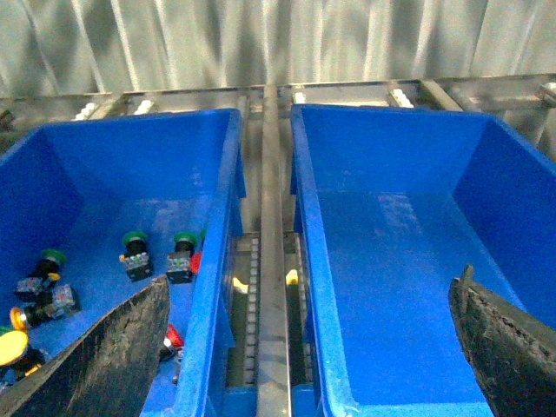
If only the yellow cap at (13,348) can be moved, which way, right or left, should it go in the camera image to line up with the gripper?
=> Right
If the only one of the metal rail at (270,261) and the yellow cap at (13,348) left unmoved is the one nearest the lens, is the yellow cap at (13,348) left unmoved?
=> Yes
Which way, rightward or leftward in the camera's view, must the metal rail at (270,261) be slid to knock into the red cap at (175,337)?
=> Leftward
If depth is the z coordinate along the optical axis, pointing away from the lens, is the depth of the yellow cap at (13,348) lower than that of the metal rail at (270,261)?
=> Yes
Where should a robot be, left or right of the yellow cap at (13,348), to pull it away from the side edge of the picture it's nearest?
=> Right
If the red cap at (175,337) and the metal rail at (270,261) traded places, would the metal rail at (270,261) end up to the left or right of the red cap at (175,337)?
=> Left
